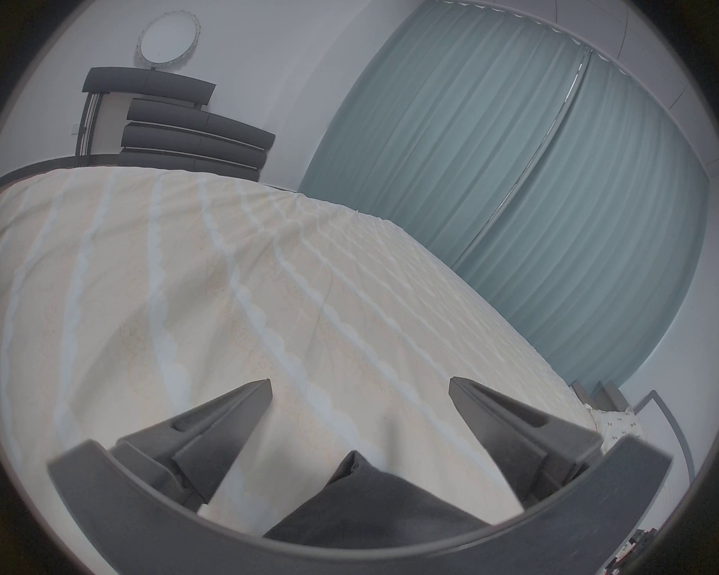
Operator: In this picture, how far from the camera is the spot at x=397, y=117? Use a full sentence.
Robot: The spot at x=397, y=117 has a depth from the camera of 48.9 in.
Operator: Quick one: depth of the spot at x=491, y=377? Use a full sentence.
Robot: Looking through the camera, the spot at x=491, y=377 is about 11.2 in away.
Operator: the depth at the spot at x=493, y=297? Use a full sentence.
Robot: The distance between the lens and the spot at x=493, y=297 is 44.1 in.
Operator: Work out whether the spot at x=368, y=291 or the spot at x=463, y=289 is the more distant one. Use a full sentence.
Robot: Ranking the spot at x=368, y=291 and the spot at x=463, y=289 by depth, the farther comes out as the spot at x=463, y=289.
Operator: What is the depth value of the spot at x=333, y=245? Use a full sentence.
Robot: The distance between the lens and the spot at x=333, y=245 is 14.1 in.
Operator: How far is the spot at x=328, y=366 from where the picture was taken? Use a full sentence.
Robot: The spot at x=328, y=366 has a depth from the camera of 6.0 in.
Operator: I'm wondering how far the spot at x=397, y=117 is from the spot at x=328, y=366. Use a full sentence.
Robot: Going straight from the spot at x=328, y=366 to the spot at x=397, y=117 covers 72.2 in.
